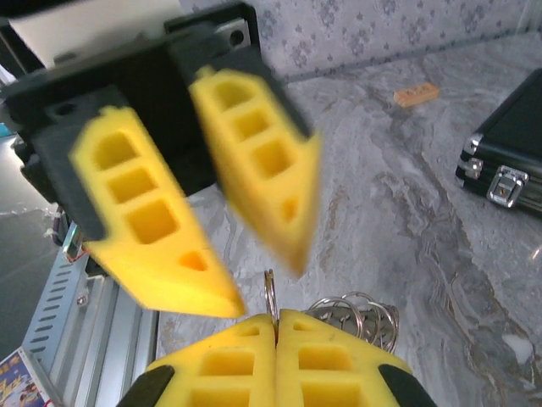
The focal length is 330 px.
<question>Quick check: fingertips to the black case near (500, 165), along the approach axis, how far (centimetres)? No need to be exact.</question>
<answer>23 cm</answer>
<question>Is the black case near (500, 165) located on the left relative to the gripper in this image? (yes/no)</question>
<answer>no</answer>
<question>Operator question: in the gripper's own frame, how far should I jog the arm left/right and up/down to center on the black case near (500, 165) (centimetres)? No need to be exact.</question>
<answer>right by 22 cm, down by 3 cm</answer>
